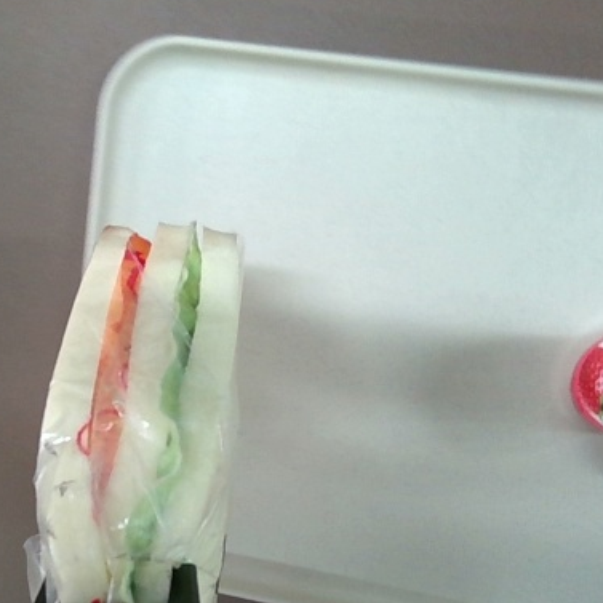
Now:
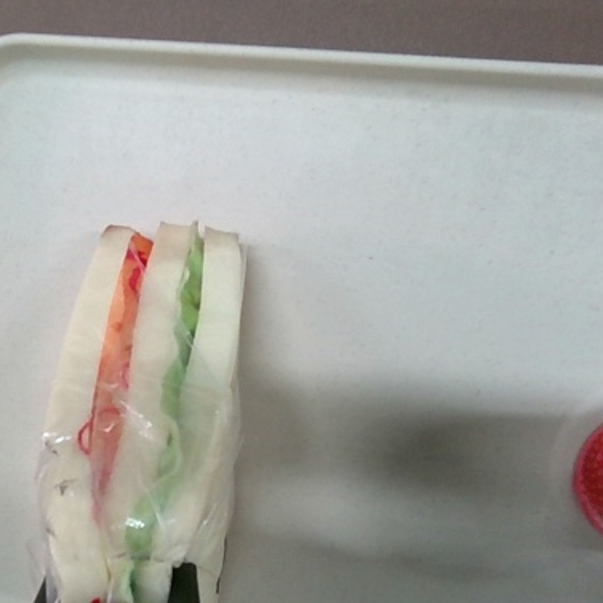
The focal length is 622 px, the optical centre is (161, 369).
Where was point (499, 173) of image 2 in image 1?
[539, 159]
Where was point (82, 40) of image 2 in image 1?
[228, 43]
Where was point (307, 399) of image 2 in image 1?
[384, 323]
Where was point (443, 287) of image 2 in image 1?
[491, 242]
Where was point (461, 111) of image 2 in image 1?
[515, 111]
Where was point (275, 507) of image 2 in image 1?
[355, 403]
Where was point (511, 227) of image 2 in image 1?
[543, 200]
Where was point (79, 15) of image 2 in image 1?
[221, 19]
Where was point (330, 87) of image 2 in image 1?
[418, 88]
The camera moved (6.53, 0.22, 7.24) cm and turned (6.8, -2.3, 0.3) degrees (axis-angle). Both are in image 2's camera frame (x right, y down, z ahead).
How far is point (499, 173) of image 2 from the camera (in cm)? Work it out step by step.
Match in image 1: (539, 159)
Lens distortion: small
With the camera's turn undone = (539, 159) rotated by (-6.8, 2.3, -0.3) degrees = (560, 232)
Disparity in x = 560 - 499 = 61 px
Pixels from centre = 560 - 161 = 399 px
Depth = (focal length * move right - pixels from centre * move ahead) / disparity = (622 * 6.53 - 399 * 7.24) / 61 = (4061.66 - 2888.76) / 61 = 1172.9 / 61 = 19.2 cm
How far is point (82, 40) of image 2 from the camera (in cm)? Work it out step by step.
Match in image 1: (228, 43)
Lens distortion: small
With the camera's turn undone = (228, 43) rotated by (-6.8, 2.3, -0.3) degrees = (248, 130)
Disparity in x = 248 - 82 = 166 px
Pixels from centre = 248 - 161 = 87 px
Depth = (focal length * move right - pixels from centre * move ahead) / disparity = (622 * 6.53 - 87 * 7.24) / 166 = (4061.66 - 629.88) / 166 = 3431.78 / 166 = 20.7 cm
